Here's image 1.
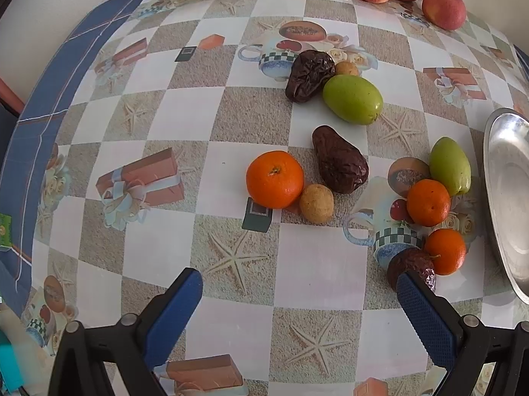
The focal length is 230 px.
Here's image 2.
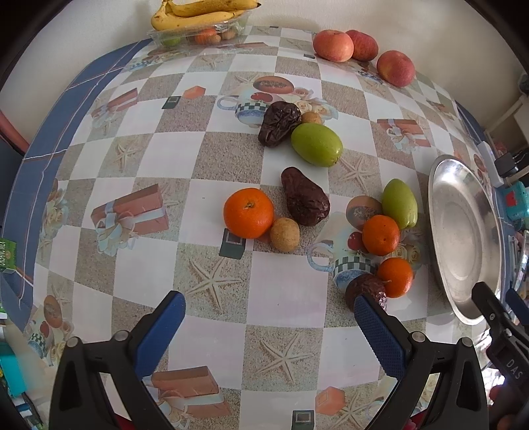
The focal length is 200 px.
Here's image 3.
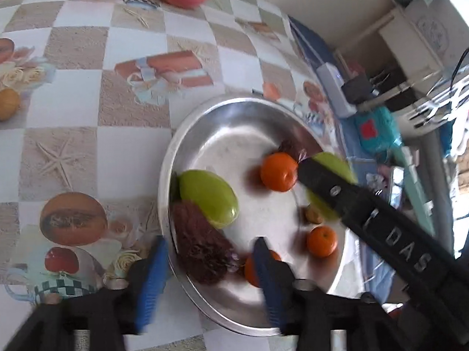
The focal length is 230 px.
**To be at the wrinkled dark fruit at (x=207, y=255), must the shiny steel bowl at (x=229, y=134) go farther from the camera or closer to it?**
Closer.

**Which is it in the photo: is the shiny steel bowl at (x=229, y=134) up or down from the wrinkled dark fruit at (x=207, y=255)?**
Up.

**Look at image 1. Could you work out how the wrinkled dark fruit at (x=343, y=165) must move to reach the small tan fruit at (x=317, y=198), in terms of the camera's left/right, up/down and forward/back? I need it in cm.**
Left 1.7 cm / down 2.2 cm / forward 0.2 cm.

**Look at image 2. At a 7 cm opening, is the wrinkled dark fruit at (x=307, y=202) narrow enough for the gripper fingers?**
Yes.

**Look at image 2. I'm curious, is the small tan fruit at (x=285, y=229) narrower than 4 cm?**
Yes.

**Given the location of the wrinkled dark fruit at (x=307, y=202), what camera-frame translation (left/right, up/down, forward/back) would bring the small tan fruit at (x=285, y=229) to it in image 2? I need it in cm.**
Right 1.7 cm / up 2.0 cm / back 0.0 cm.

